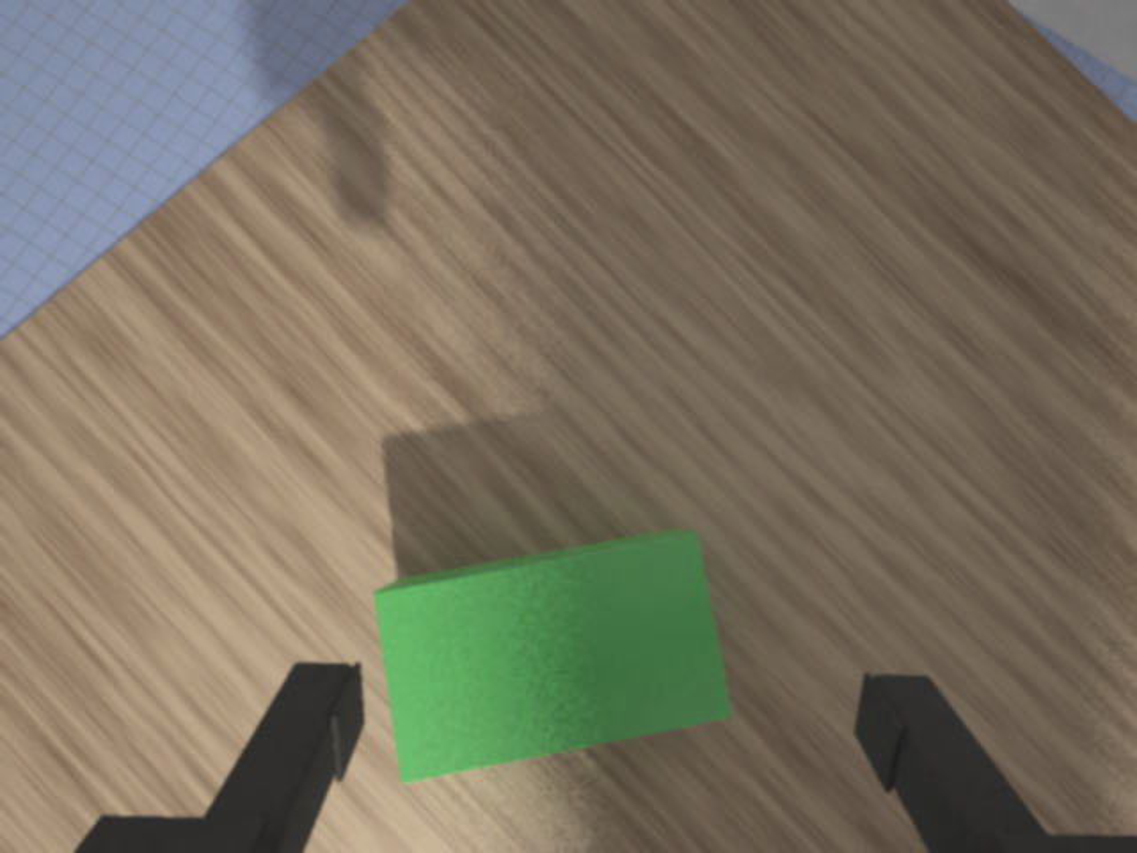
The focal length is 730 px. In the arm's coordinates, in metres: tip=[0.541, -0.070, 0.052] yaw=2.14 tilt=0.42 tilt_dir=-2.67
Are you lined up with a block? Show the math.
Block: at (549, 653)
Going straight down, the gripper lands at: (586, 639)
Gap right in the image ≈ -0.009 m
Gap up in the image ≈ -0.004 m
Image right, in the arm's axes = (cos(yaw), sin(yaw)) = (cos(2.14), sin(2.14)) = (-0.539, 0.842)
Image up, in the arm's axes = (-sin(yaw), cos(yaw)) = (-0.842, -0.539)
Move = gap right × image right + gap up × image up = -0.009 × (-0.539, 0.842) + (-0.004) × (-0.842, -0.539) = (0.008, -0.005) m
New position = tip + move = (0.541, -0.070) + (0.008, -0.005) = (0.549, -0.075) m
Distance to move = √(0.008² + (-0.005)²) = 0.009 m
Lined up (within 0.02 m)? 0.009 < 0.02, so yes
